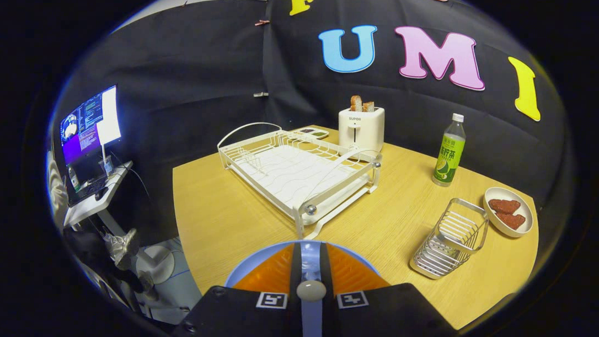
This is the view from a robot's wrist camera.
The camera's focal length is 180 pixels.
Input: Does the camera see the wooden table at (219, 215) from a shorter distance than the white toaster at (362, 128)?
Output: Yes.
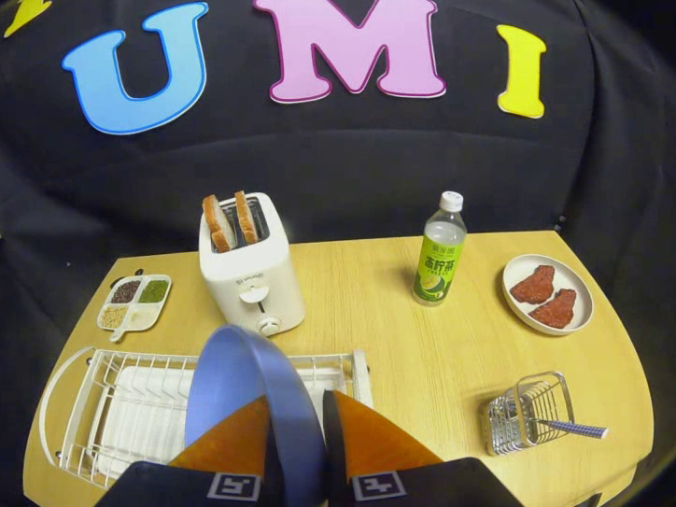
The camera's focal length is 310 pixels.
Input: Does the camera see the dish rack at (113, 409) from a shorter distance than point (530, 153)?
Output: Yes.
